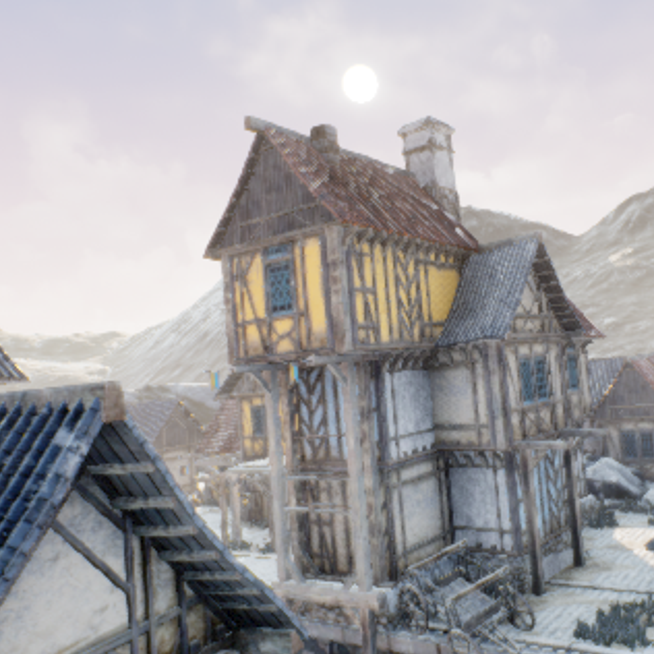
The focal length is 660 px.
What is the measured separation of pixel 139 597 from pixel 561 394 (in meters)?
16.0

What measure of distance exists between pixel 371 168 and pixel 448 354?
6.21 meters

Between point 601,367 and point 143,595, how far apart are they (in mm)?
31127

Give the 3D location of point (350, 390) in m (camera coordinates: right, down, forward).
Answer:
(0.72, 1.60, 16.77)

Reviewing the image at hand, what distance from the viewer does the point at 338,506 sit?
17.9 meters

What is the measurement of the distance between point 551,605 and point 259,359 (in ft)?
32.3

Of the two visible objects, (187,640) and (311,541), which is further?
(311,541)

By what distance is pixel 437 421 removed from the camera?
19.0 metres

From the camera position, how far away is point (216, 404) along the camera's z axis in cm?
6148

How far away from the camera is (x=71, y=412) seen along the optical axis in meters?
5.85

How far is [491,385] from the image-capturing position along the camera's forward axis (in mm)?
17672

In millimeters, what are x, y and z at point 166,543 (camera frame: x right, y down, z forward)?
(-1543, 2192, 7099)

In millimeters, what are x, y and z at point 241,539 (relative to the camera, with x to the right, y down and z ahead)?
(-3239, 8699, 28180)

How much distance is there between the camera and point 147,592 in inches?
277

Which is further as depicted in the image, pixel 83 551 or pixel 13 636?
pixel 83 551

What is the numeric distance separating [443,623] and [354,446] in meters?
4.82

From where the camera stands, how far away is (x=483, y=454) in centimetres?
1821

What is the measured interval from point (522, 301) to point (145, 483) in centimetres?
1470

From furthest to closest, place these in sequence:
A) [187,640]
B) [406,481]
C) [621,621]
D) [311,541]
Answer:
[311,541]
[406,481]
[621,621]
[187,640]

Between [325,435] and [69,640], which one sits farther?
[325,435]

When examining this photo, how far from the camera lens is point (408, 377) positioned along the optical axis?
18392mm

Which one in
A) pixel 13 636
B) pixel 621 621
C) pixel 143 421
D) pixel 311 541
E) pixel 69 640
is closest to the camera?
pixel 13 636

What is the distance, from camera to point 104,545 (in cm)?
672
